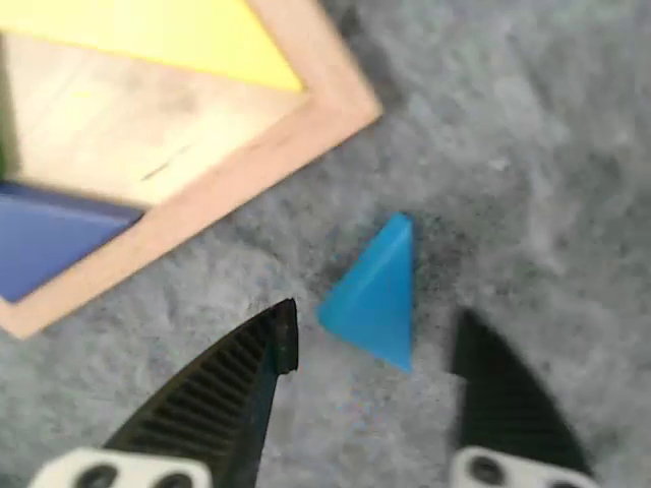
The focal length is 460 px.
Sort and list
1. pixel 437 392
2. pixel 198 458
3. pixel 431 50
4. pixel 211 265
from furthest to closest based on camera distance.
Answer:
1. pixel 437 392
2. pixel 211 265
3. pixel 431 50
4. pixel 198 458

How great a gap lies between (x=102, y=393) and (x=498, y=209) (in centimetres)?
13.9

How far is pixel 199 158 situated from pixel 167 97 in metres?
0.01

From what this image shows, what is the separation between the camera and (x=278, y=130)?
99mm

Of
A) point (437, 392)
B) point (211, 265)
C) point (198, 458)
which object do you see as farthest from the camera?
point (437, 392)

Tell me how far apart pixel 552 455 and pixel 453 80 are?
76mm

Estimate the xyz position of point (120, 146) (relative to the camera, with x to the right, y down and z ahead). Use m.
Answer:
(-0.050, -0.023, 0.108)

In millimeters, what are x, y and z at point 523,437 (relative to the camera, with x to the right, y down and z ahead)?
(33, 34, 82)

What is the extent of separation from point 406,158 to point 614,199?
0.05 metres

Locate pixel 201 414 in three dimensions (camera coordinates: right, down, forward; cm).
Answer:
(-2.5, 3.2, 8.6)

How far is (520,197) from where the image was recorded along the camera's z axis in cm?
11.4

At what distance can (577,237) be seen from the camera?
4.66 inches

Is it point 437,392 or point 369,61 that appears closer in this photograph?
point 369,61

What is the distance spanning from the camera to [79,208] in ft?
0.36

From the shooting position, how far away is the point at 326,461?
16.6 centimetres

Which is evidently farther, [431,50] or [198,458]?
[431,50]

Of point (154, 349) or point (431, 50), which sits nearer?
point (431, 50)

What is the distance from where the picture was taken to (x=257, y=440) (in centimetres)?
9.6

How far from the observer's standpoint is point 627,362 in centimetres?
13.8

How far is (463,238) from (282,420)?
8.9 cm

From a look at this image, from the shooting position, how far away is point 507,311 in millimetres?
131

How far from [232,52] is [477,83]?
52mm

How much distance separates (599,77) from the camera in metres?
0.10
